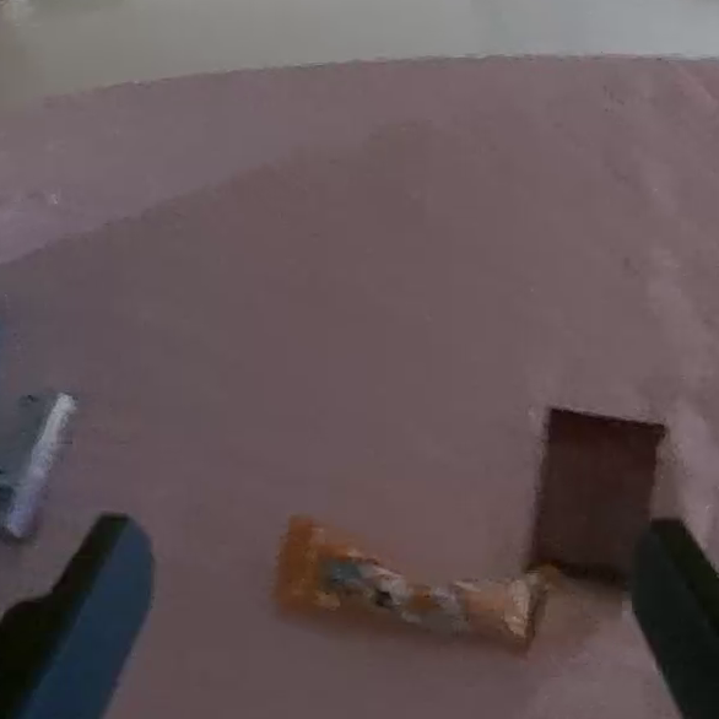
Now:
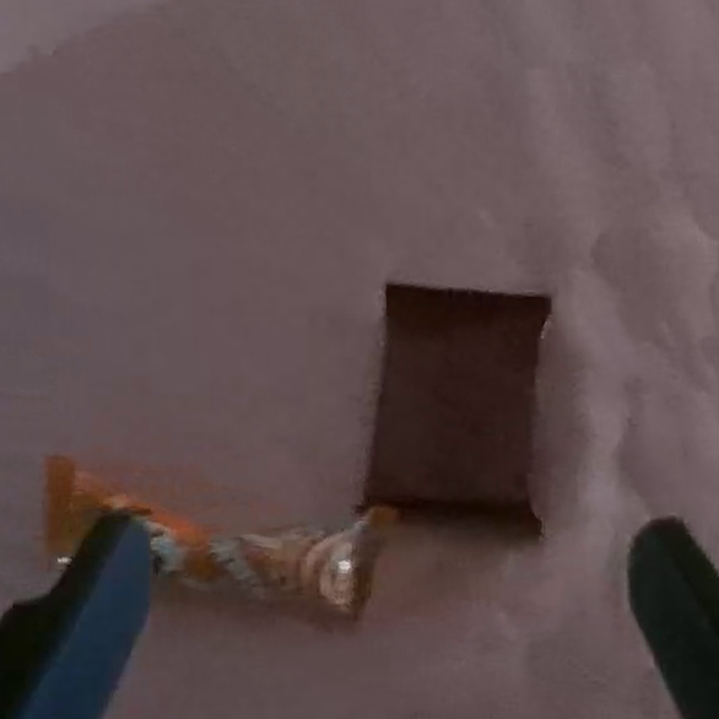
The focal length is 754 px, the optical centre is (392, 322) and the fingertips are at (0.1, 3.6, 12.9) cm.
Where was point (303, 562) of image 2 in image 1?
[496, 603]
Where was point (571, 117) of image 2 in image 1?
[680, 285]
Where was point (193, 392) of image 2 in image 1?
[399, 473]
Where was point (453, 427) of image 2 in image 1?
[592, 511]
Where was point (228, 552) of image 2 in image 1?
[443, 593]
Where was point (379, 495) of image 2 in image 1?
[544, 557]
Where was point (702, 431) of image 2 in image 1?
out of view
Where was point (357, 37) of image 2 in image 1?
[518, 202]
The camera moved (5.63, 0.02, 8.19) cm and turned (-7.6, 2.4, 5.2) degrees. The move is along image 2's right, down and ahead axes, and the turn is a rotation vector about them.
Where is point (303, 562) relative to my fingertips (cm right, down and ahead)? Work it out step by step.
Match in image 1: (496, 603)
Lens distortion: too large to triangulate
Estimated depth ≈ 19.1 cm
Right of the camera ≈ -2.4 cm
Down from the camera ≈ 6.3 cm
From the fingertips = (right, down, depth) - fingertips = (-2.4, 6.3, 19.1) - (0.1, 3.6, 12.9) = (-2.5, 2.7, 6.2) cm
If I closed now, would that point be between the fingertips? no
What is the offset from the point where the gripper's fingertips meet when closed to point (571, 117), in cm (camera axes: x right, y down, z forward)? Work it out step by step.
Match in image 1: (680, 285)
Lens distortion: too large to triangulate
Estimated depth ≈ 26.7 cm
Right of the camera ≈ 6.6 cm
Down from the camera ≈ -7.6 cm
From the fingertips = (right, down, depth) - fingertips = (6.6, -7.6, 26.7) - (0.1, 3.6, 12.9) = (6.5, -11.2, 13.8) cm
If I closed now, would that point be between the fingertips? no
